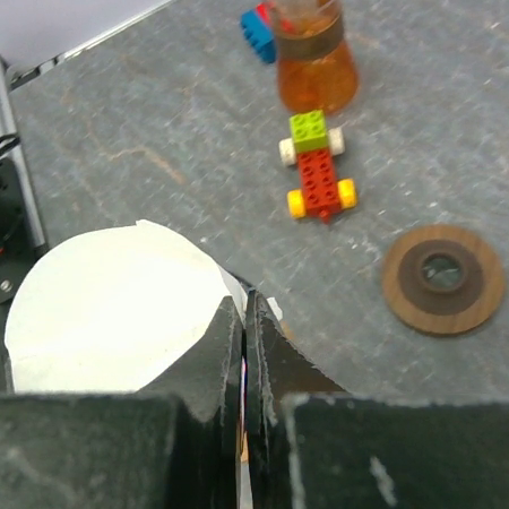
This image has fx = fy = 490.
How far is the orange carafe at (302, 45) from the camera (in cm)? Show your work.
Real span ≈ 6.4 cm
Endpoints: (278, 49), (343, 39)
Apparent span = √((343 - 278)² + (49 - 39)²) = 66 px
Distance = focal length · real span / apparent span = 490 · 6.4 / 66 = 47.5 cm
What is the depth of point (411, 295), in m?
0.414
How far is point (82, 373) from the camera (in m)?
0.165
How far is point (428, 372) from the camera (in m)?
0.399
